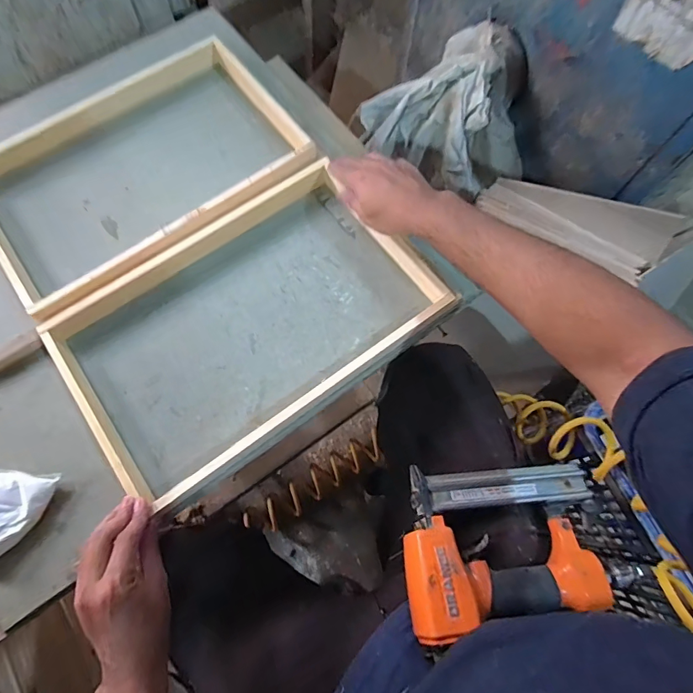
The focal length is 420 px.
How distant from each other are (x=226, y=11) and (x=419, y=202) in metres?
1.08

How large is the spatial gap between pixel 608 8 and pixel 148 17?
3.777ft

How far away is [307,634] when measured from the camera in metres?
0.49

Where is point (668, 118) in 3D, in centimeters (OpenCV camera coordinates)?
(37.6, -26.7, 51.4)

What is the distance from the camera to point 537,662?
12.90 inches

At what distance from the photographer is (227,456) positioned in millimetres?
415

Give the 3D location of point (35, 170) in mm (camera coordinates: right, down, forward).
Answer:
(-402, -226, 539)

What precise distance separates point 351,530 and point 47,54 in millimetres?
1338

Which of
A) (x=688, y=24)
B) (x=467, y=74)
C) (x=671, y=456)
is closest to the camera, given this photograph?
(x=671, y=456)

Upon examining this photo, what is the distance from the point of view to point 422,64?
0.78 metres

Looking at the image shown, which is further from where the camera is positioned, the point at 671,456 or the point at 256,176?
the point at 256,176

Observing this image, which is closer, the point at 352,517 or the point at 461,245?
the point at 461,245

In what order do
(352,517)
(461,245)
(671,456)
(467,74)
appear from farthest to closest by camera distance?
(352,517) → (467,74) → (461,245) → (671,456)

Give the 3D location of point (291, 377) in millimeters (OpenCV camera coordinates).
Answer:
(-62, 35, 469)

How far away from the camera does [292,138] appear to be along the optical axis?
567 mm

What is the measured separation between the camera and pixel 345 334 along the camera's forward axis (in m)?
0.49

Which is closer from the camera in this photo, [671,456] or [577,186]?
[671,456]

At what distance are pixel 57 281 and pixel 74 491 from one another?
24.3cm

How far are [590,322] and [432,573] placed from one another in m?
0.26

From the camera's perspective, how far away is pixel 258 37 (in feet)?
3.90

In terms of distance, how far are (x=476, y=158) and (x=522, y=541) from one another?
1.850 ft

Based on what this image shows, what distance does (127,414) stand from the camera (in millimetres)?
454

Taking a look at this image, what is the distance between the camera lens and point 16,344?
0.45 m
